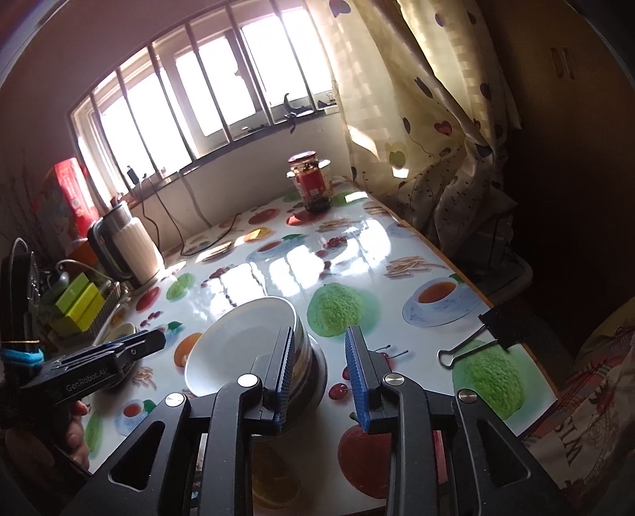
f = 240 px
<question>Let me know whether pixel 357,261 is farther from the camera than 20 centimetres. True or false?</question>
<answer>true</answer>
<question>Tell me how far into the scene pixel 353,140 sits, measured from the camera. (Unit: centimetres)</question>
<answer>60.5</answer>
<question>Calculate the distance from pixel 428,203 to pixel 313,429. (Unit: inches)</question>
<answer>22.0</answer>
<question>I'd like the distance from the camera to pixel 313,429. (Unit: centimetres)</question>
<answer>18.7</answer>
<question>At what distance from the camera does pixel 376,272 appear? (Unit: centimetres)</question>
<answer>32.7</answer>
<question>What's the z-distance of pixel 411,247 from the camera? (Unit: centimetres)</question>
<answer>34.0</answer>
